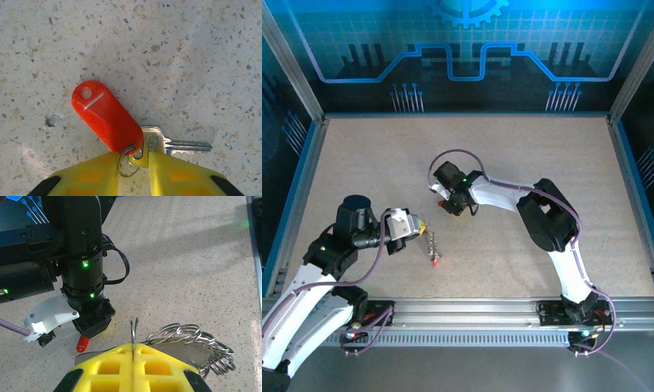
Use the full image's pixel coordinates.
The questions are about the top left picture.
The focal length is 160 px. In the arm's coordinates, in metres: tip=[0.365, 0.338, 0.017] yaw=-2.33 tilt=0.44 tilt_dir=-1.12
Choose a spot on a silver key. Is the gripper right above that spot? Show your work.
Silver key: pixel (171, 145)
Where the gripper would land: (133, 157)
Gap right in the picture: about 0.025 m
Gap up in the picture: about 0.006 m
Picture right, in the arm's axes = (cos(yaw), sin(yaw)) = (cos(-2.33), sin(-2.33)) = (-0.688, -0.725)
Picture up, in the arm's axes = (-sin(yaw), cos(yaw)) = (0.725, -0.688)
Move = gap right * picture right + gap up * picture up = 0.025 * (-0.688, -0.725) + 0.006 * (0.725, -0.688) = (-0.013, -0.022) m
New position = tip + move = (0.365, 0.338) + (-0.013, -0.022) = (0.352, 0.316) m
Length of the move = sqrt((-0.013)^2 + (-0.022)^2) = 0.026 m
Lined up (within 0.02 m)? 0.026 >= 0.02, so no
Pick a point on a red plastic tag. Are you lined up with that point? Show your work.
Red plastic tag: pixel (107, 118)
Where the gripper would land: (133, 157)
Gap right in the picture: about -0.015 m
Gap up in the picture: about 0.024 m
Picture right, in the arm's axes = (cos(yaw), sin(yaw)) = (cos(-2.33), sin(-2.33)) = (-0.688, -0.725)
Picture up, in the arm's axes = (-sin(yaw), cos(yaw)) = (0.725, -0.688)
Move = gap right * picture right + gap up * picture up = -0.015 * (-0.688, -0.725) + 0.024 * (0.725, -0.688) = (0.028, -0.006) m
New position = tip + move = (0.365, 0.338) + (0.028, -0.006) = (0.393, 0.332) m
Length of the move = sqrt(0.028^2 + (-0.006)^2) = 0.029 m
Lined up (within 0.02 m)? 0.029 >= 0.02, so no
